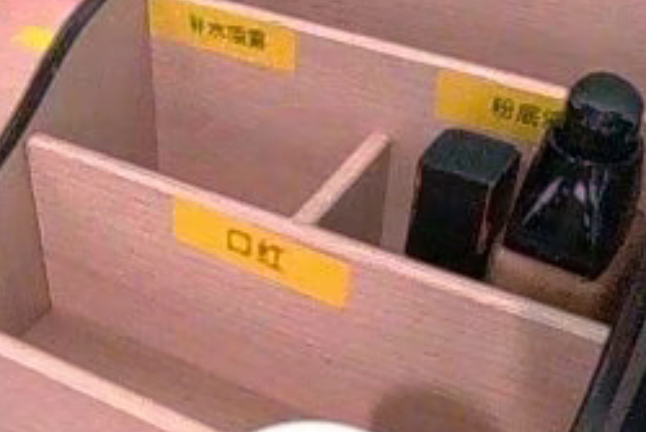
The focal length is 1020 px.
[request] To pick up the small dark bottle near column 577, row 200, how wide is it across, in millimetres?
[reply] 23 mm.
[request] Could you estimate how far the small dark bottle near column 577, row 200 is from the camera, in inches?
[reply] 8.8 in.
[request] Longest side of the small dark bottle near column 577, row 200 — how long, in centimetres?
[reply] 4.2 cm.
